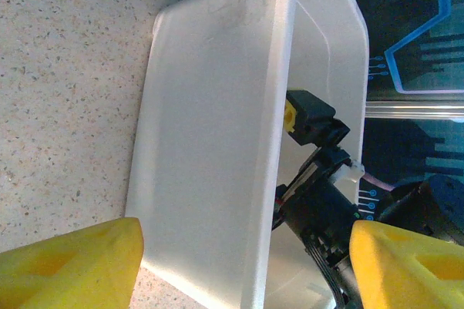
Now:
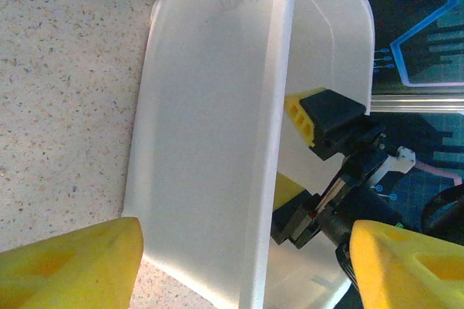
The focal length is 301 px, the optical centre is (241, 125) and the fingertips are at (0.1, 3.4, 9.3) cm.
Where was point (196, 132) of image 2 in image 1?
[198, 138]
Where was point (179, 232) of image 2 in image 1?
[179, 235]
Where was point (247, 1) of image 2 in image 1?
[248, 20]
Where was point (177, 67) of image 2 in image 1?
[180, 76]
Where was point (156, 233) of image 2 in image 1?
[156, 237]
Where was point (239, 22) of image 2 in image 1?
[240, 40]
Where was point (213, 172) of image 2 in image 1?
[214, 176]
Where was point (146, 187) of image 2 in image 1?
[148, 191]
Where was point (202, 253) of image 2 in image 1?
[202, 256]
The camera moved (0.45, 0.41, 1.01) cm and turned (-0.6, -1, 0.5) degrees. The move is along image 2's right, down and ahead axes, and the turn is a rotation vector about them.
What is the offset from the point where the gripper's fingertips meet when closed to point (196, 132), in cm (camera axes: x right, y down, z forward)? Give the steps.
Match in image 1: (198, 138)
Lens distortion: small
Without the rotation = (198, 138) rotated by (0.6, 1, -0.5) degrees = (203, 135)
Parallax in x = 203 − 196 = 7 px, too small to triangulate
Depth ≈ 24.3 cm
Right of the camera = (x − centre x) × depth / focal length = (196 − 241) × 24.3 / 301 = -3.6 cm
Down from the camera = (y − centre y) × depth / focal length = (132 − 125) × 24.3 / 301 = 0.6 cm
From the fingertips = (right, down, depth) − fingertips = (-3.6, 0.6, 24.3) − (0.1, 3.4, 9.3) = (-3.7, -2.8, 15.0) cm
Between the fingers? no
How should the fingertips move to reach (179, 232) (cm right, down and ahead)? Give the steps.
Match in image 1: (179, 235)
Lens distortion: small
Without the rotation = (179, 235) rotated by (0.6, 1, -0.5) degrees = (186, 232)
Parallax in x = 186 − 179 = 7 px, too small to triangulate
Depth ≈ 23.9 cm
Right of the camera = (x − centre x) × depth / focal length = (179 − 241) × 23.9 / 301 = -4.9 cm
Down from the camera = (y − centre y) × depth / focal length = (232 − 125) × 23.9 / 301 = 8.5 cm
From the fingertips = (right, down, depth) − fingertips = (-4.9, 8.5, 23.9) − (0.1, 3.4, 9.3) = (-5.0, 5.1, 14.6) cm
Between the fingers? no
